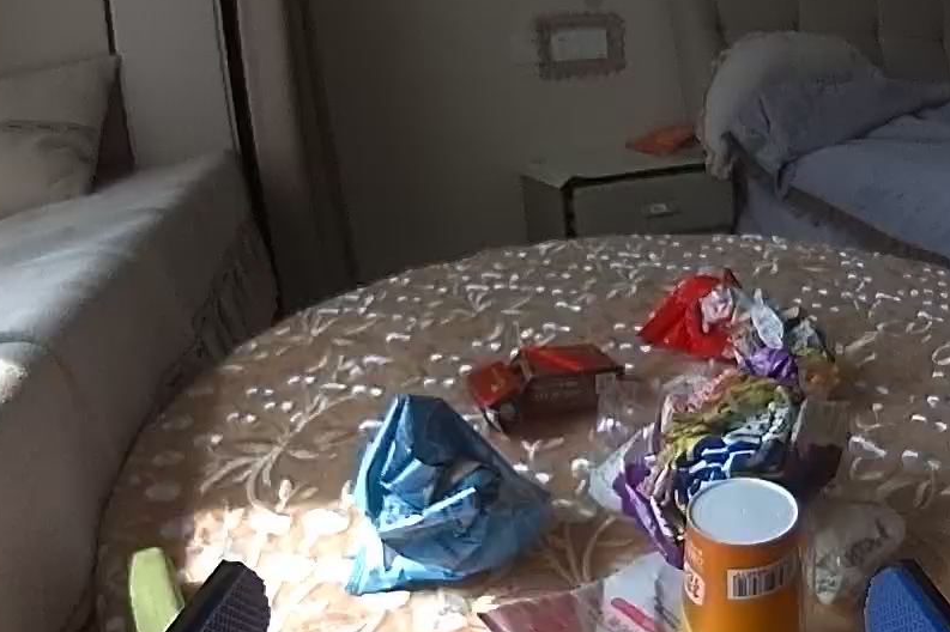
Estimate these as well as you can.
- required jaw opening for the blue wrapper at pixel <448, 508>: 9.2 cm
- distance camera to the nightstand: 178.8 cm
